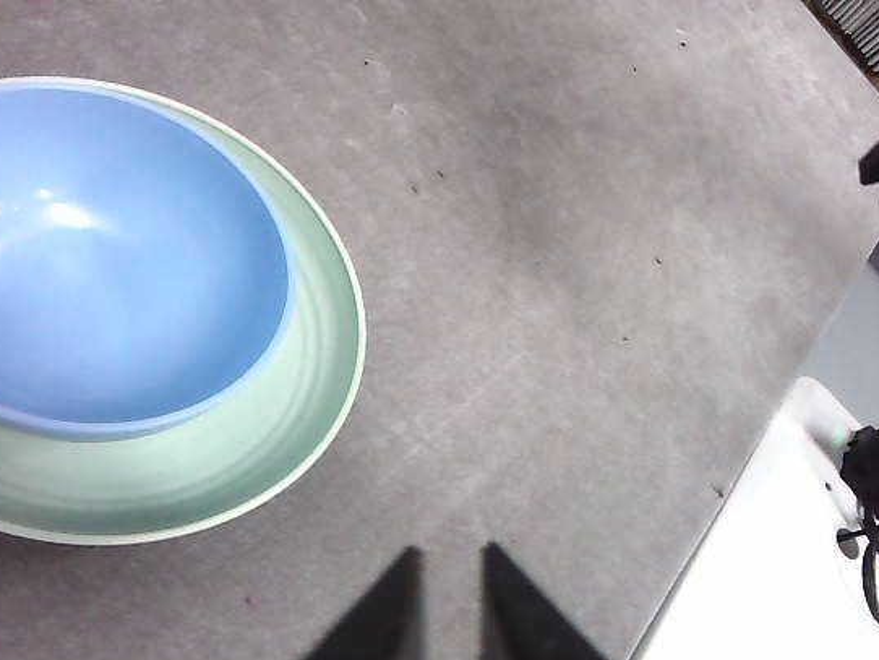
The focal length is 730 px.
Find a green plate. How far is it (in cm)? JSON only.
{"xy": [180, 479], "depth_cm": 27.0}
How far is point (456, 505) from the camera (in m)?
0.348
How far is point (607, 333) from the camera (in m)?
0.447
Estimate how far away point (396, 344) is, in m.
0.368
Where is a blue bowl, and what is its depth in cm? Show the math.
Pixel: (109, 266)
Opposite edges: (108, 91), (108, 437)
Apparent span = 437 - 91 = 346 px
True span ~ 12.7 cm
Distance from the camera = focal length * true span / apparent span = 730 * 12.7 / 346 = 26.8 cm
